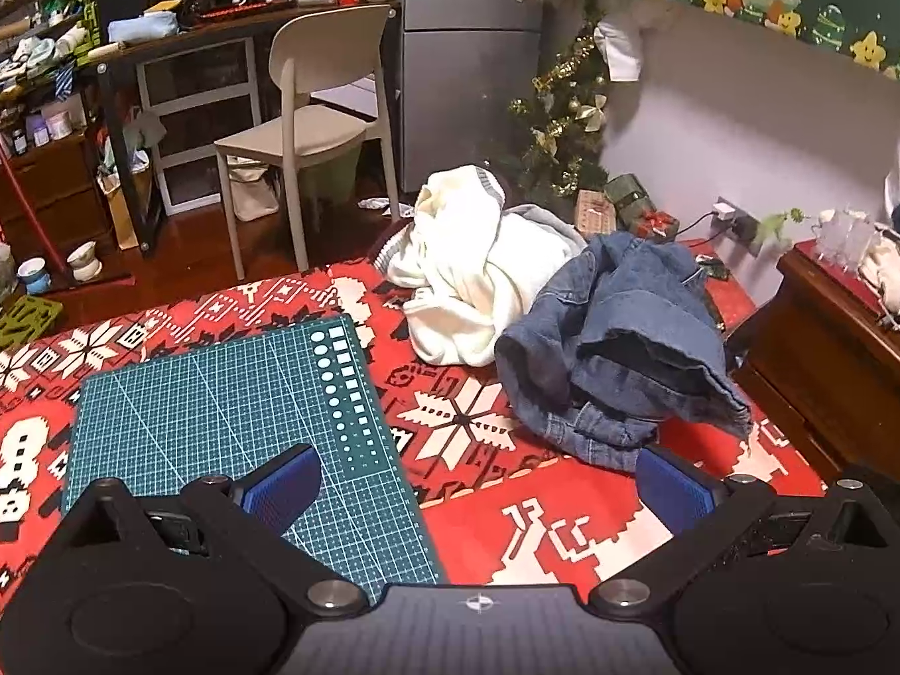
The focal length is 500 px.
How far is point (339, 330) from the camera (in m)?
0.460
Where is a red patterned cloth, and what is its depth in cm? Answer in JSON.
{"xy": [482, 508], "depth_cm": 33.1}
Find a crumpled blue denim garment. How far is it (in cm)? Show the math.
Position in the image: (621, 349)
Edge pixels: (505, 392), (717, 322)
Size in the image = √((717 − 505)² + (392 − 322)²) = 223 px
Actual size ≈ 15.6 cm
Depth = focal length × actual size ÷ size in the image = 500 × 15.6 ÷ 223 = 35.0 cm
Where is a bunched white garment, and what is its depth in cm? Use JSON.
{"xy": [482, 276], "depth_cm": 39.3}
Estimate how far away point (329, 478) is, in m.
0.340
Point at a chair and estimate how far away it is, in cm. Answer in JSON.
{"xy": [310, 123], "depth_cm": 115.2}
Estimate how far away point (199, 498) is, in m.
0.083
